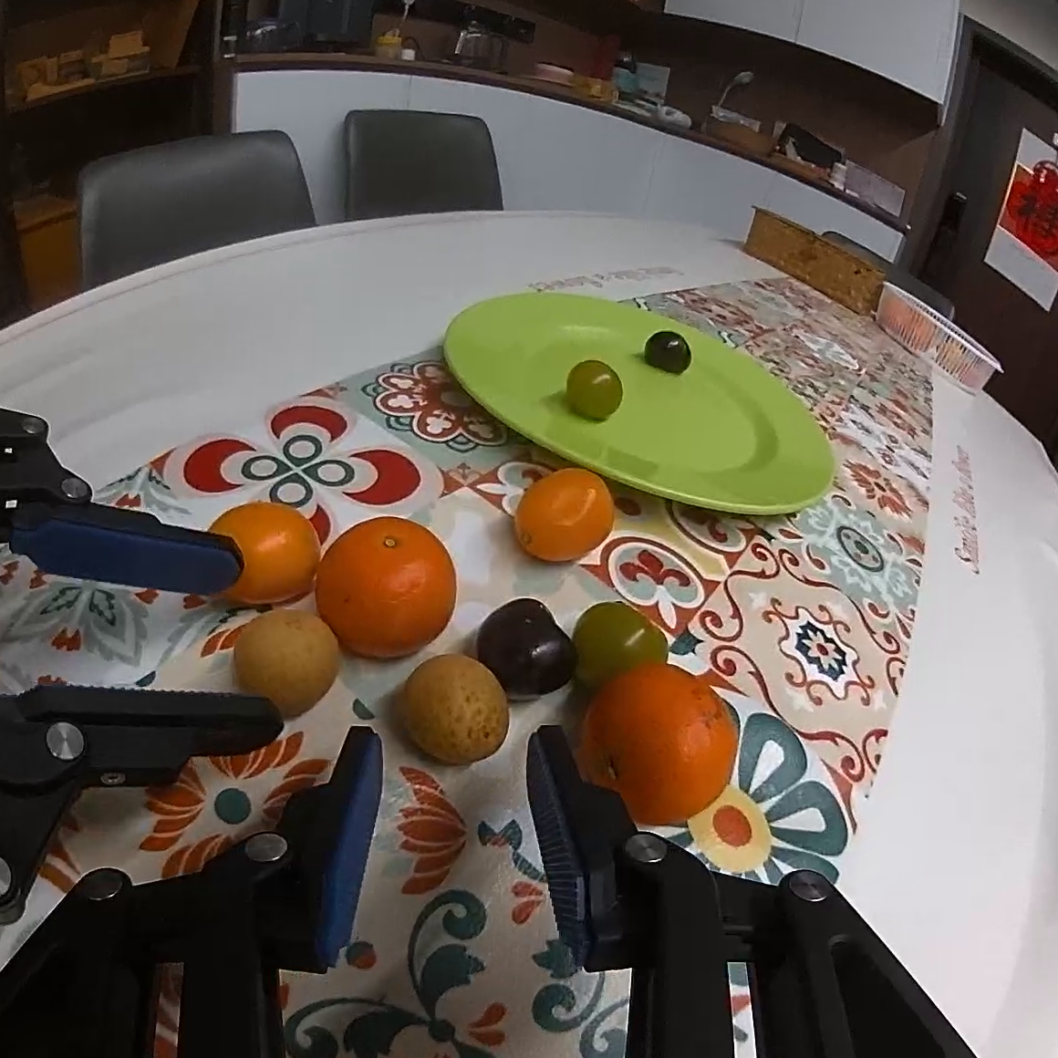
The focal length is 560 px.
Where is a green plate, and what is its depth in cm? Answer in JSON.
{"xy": [717, 432], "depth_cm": 26.9}
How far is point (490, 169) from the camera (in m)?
0.978
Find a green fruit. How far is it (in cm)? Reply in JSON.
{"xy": [616, 638], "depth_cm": 15.0}
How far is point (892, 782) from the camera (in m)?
0.149
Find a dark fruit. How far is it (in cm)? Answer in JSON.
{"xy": [524, 647], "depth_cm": 14.7}
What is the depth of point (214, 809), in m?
0.127
